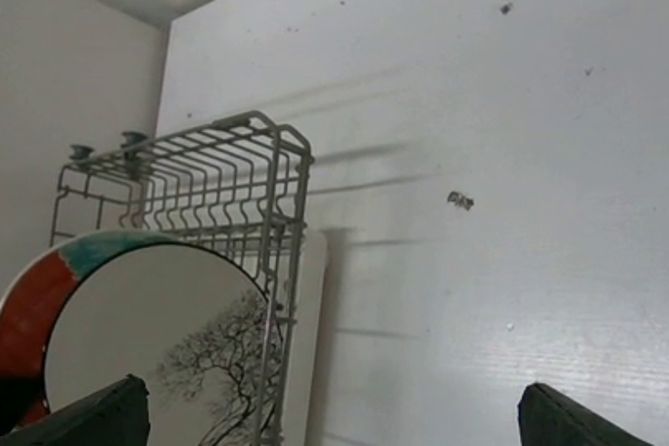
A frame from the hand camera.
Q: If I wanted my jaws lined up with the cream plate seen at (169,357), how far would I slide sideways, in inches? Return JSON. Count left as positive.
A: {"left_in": 6.2}
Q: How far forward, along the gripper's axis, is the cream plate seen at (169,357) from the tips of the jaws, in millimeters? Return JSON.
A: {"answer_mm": 248}
